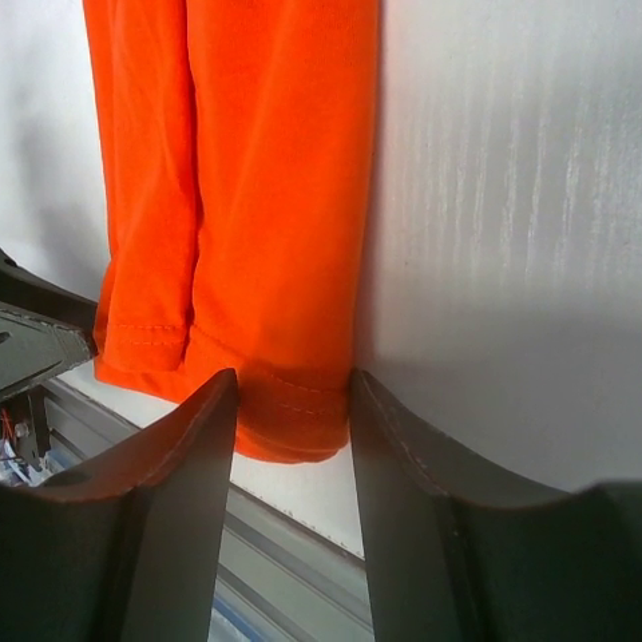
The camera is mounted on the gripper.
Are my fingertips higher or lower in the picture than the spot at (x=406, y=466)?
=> Higher
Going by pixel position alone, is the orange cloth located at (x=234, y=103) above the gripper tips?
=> Yes
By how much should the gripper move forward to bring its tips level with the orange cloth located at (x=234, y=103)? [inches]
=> Around 3.0 in
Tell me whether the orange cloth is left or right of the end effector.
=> Left
